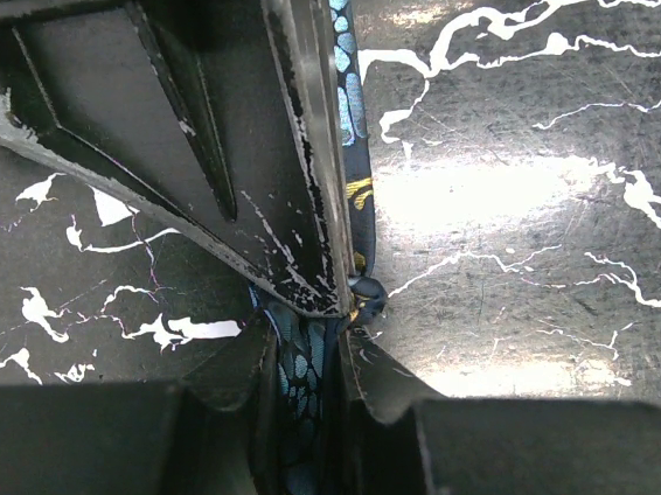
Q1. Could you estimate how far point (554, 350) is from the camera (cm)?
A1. around 15.5 cm

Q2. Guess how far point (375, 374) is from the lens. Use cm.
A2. around 8.8 cm

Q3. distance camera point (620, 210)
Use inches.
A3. around 6.0 in

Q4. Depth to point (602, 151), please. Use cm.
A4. around 15.2 cm

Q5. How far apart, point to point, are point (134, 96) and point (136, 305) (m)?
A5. around 0.092 m

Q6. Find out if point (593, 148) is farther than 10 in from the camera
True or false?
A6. false

